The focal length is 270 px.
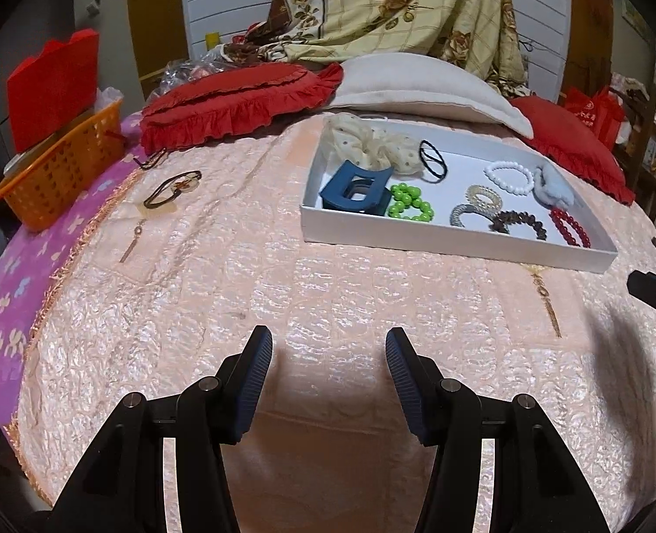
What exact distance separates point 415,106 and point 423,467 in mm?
483

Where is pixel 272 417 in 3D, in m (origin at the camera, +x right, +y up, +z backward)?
(-0.029, -0.079, -0.124)

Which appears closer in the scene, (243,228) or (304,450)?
(304,450)

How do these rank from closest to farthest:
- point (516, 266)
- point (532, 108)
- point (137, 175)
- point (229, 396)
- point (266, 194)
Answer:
point (229, 396) < point (516, 266) < point (266, 194) < point (137, 175) < point (532, 108)

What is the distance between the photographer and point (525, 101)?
0.432 metres

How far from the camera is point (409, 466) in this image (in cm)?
10.4

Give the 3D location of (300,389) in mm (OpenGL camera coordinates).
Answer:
(-15, -66, -135)

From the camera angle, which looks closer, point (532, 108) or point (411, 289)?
point (411, 289)

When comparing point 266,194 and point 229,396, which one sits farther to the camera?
point 266,194

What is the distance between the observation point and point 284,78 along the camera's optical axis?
0.350 metres

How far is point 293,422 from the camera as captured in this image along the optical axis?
0.123m

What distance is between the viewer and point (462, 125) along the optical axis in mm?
418

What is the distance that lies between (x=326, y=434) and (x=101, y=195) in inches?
17.36

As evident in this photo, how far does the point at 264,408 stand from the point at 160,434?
0.073m

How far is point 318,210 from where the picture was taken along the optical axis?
7.31 inches

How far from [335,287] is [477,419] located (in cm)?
13.0

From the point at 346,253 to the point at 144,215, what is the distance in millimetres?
227

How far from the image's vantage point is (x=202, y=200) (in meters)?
0.254

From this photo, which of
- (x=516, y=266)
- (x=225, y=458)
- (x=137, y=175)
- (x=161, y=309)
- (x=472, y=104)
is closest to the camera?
(x=225, y=458)

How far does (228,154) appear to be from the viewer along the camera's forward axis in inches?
12.82

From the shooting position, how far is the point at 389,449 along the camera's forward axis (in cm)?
11.1

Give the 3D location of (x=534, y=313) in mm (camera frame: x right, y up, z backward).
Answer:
(158, -35, -159)

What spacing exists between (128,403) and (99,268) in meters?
0.216
